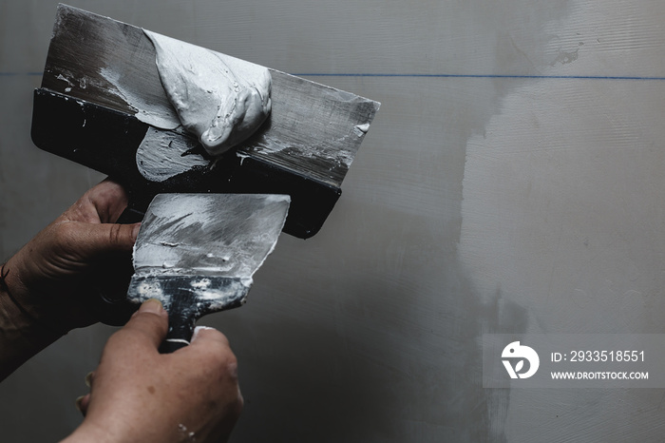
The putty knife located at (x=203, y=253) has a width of 8.8 cm.
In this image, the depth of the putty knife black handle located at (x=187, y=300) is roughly 47.7 cm.
